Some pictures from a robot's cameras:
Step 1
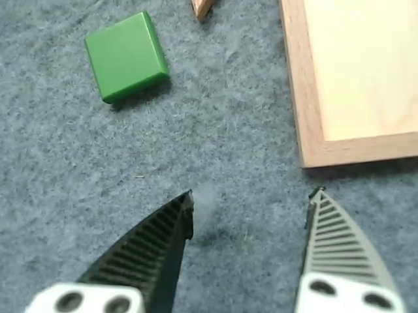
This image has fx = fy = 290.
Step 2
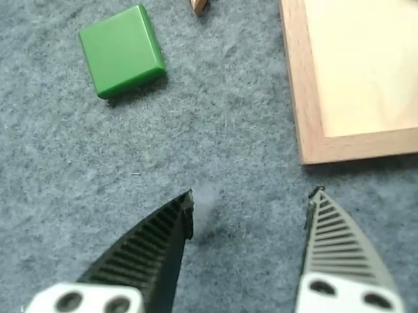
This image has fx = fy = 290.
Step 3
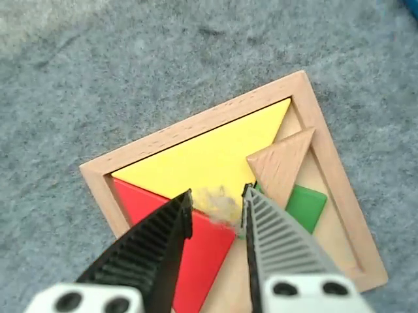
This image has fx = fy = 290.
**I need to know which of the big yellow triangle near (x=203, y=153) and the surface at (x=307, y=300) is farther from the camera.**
the big yellow triangle near (x=203, y=153)

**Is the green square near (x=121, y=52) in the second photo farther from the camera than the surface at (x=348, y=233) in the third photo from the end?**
yes

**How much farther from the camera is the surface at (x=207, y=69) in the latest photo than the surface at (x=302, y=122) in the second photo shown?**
1.0 in

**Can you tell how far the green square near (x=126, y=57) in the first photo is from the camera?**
5.6 in

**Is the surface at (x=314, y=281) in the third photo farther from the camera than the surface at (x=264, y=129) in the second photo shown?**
no

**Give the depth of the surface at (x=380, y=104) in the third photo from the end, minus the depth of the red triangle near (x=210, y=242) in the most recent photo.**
-1.0 in

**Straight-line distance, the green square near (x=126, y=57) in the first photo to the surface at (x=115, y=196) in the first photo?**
2.7 in

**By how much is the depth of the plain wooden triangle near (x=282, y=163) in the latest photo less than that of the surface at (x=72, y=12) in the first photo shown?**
1.0 in

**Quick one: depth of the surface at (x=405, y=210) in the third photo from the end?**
4.8 in

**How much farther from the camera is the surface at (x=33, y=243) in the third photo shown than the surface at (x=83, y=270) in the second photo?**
0.9 in

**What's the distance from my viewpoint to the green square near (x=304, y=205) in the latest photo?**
5.7 in

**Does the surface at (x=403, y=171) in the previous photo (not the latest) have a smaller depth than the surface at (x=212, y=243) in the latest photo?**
yes

